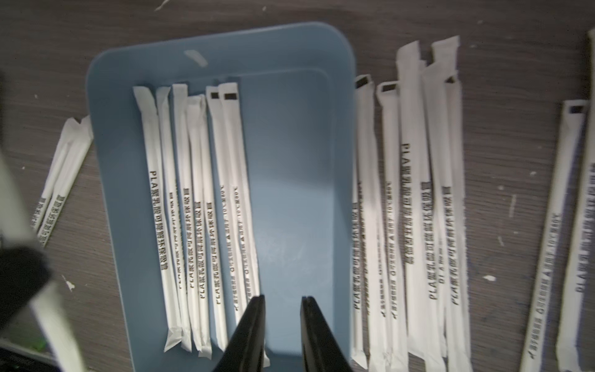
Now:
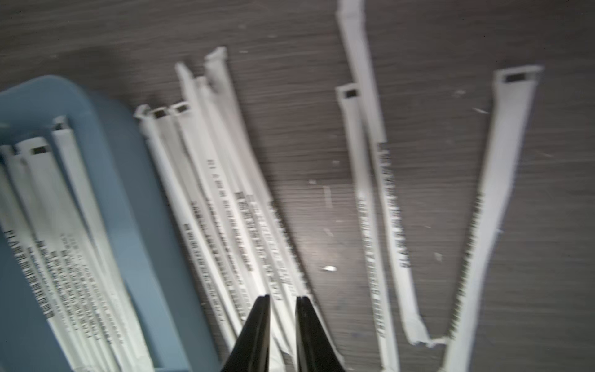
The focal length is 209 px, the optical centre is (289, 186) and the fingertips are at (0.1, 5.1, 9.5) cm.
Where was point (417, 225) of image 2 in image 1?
out of view
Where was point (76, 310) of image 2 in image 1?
[199, 267]
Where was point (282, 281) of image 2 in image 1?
[441, 281]
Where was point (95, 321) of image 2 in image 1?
[221, 283]
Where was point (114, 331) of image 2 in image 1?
[246, 298]
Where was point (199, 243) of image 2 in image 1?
[365, 224]
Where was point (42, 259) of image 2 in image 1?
[179, 207]
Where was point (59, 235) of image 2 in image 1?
[221, 187]
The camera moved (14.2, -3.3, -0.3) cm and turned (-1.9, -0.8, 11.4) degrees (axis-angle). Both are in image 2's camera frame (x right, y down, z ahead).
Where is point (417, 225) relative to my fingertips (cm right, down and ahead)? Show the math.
Match in image 1: out of view, so can't triangulate
Depth ≈ 15.4 cm
Right of the camera ≈ 9.5 cm
Down from the camera ≈ 2.6 cm
From the fingertips = (right, down, depth) - fingertips = (9.5, 2.6, 15.4) - (0.1, 5.1, 9.5) = (9.4, -2.5, 5.9) cm
Would the fingertips close on that exact spot? no
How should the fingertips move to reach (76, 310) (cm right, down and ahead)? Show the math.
Match in image 1: (199, 267)
Lens distortion: small
With the camera's turn undone = (199, 267) rotated by (1.9, 0.8, -11.4) degrees = (220, 274)
Disparity in x = 220 - 76 = 144 px
Pixels from centre = 220 - 289 = -69 px
Depth = (focal length × move right - pixels from centre × move ahead) / disparity = (209 × 14.2 - (-69) × (-0.3)) / 144 = (2967.8 - 20.7) / 144 = 2947.1 / 144 = 20.5 cm
Right of the camera ≈ -21.0 cm
Down from the camera ≈ 11.4 cm
From the fingertips = (right, down, depth) - fingertips = (-21.0, 11.4, 20.5) - (0.1, 5.1, 9.5) = (-21.1, 6.3, 11.0) cm
Would the fingertips close on that exact spot? no
